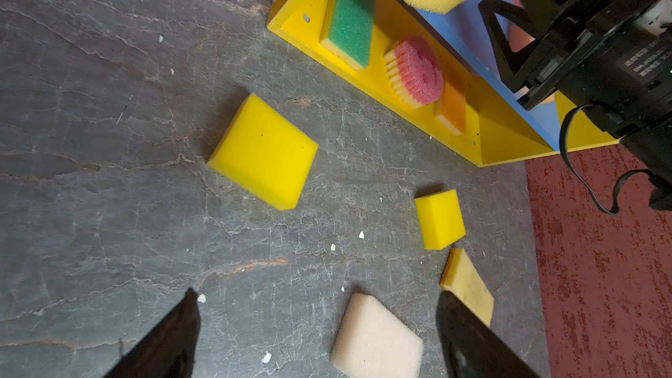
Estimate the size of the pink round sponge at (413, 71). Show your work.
Actual size ~ 10.0 cm
Edge pixels: (400, 40), (428, 104)
Apparent size = sqrt((428 - 400)**2 + (104 - 40)**2) = 70 px
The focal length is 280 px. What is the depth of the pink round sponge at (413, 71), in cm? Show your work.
Distance = focal length * actual size / apparent size = 280 * 10.0 / 70 = 40.0 cm
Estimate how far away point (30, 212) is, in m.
0.179
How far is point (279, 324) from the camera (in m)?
0.263
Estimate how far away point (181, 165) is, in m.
0.240
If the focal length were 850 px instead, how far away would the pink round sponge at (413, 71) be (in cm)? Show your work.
Distance = focal length * actual size / apparent size = 850 * 10.0 / 70 = 121.4 cm
